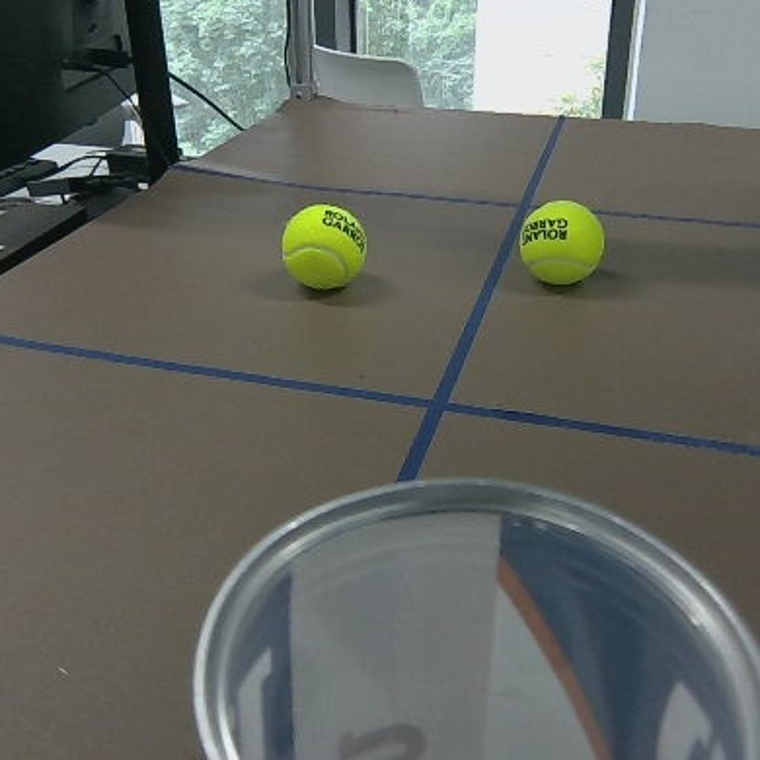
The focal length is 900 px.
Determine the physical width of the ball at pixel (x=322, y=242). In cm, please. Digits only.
6.5

